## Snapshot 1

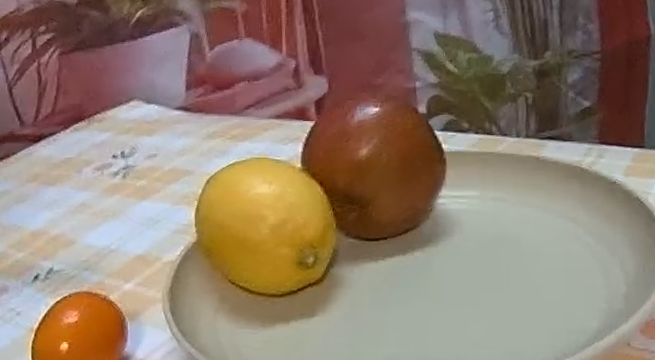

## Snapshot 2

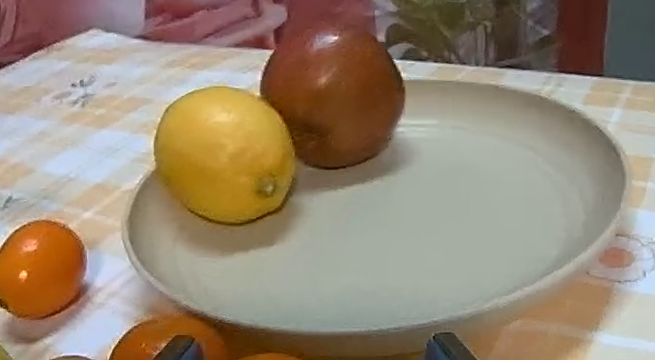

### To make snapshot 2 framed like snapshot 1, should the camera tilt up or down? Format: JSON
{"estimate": "up"}

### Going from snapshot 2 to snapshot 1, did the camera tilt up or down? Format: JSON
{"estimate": "up"}

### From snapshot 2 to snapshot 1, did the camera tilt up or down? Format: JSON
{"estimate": "up"}

